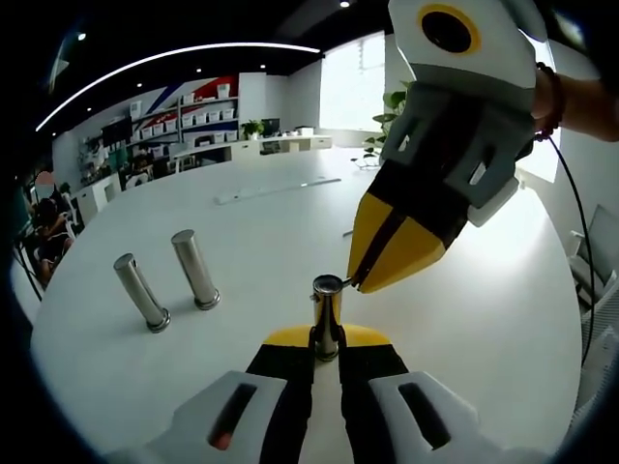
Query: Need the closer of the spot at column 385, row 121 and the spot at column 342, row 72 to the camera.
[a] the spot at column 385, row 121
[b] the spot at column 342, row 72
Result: a
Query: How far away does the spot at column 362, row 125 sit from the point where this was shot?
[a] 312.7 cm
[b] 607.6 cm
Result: a
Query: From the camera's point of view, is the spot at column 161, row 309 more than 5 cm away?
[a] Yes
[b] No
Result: a
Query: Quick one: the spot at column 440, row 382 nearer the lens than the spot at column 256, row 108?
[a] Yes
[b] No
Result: a
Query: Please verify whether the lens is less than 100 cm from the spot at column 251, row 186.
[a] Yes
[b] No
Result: a
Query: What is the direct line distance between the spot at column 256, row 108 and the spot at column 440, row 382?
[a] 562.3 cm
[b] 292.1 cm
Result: a
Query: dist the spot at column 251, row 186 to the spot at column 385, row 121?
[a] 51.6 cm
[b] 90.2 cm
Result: a
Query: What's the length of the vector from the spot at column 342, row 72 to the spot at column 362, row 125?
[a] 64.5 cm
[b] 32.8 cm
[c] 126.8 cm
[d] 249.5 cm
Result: c
